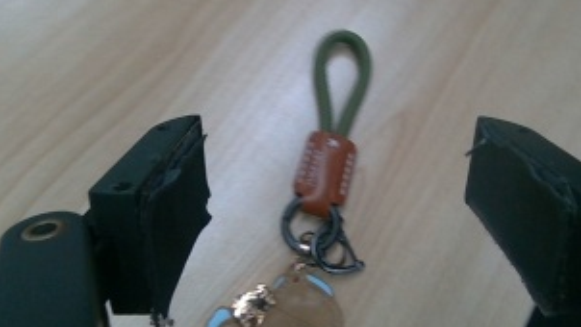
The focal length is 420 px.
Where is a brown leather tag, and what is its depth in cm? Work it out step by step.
Position in the image: (329, 152)
Endpoints: (312, 215), (335, 135)
Size in pixels = √((335 − 312)² + (215 − 135)²) = 83 px
Physical size ≈ 4.0 cm
Distance from the camera = focal length × physical size ÷ size in pixels = 420 × 4.0 ÷ 83 = 20.2 cm
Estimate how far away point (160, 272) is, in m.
0.079
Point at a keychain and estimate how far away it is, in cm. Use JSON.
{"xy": [285, 312], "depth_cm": 18.1}
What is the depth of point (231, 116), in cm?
21.9
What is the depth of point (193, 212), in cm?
9.7
